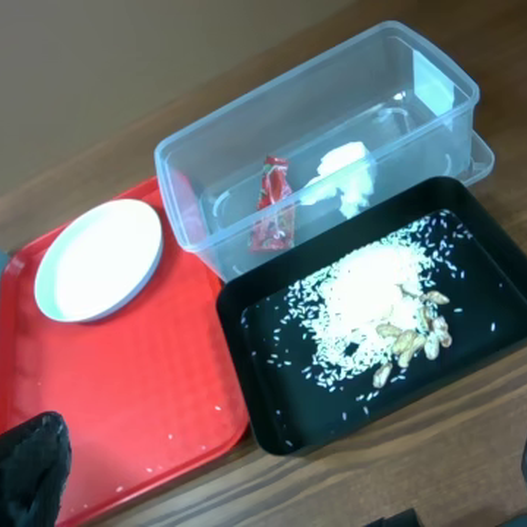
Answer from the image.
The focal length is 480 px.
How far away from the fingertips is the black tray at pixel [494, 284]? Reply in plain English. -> Measured at the fingertips, my distance to the black tray is 37.8 cm.
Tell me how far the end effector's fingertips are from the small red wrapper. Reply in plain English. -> The straight-line distance between the gripper tips and the small red wrapper is 36.9 cm.
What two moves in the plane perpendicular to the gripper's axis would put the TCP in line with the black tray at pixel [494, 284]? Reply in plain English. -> Aligning the claw with the black tray at pixel [494, 284] in the tool frame takes 17.7 cm right and 12.5 cm down.
